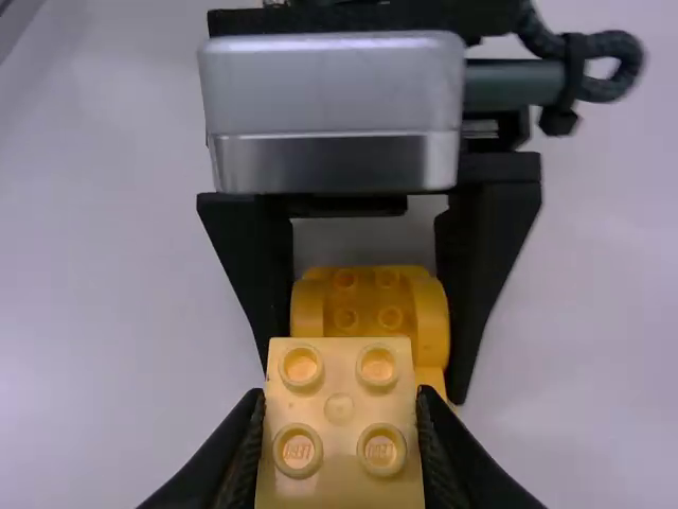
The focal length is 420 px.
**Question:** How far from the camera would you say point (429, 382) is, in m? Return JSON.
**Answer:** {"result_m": 0.138}

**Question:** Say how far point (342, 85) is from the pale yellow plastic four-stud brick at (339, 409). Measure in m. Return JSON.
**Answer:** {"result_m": 0.064}

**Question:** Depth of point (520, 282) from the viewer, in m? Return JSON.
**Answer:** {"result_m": 0.185}

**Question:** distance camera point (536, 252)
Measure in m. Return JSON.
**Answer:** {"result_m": 0.192}

